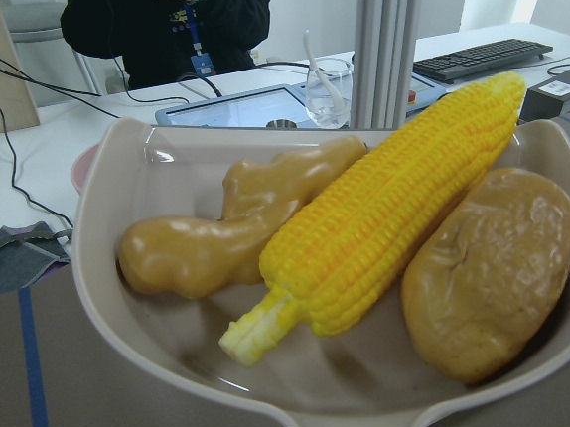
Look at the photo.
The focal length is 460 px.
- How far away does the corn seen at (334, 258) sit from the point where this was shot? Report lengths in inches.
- 7.1 inches or so.
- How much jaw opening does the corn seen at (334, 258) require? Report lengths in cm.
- Around 4.6 centimetres, I'd say.
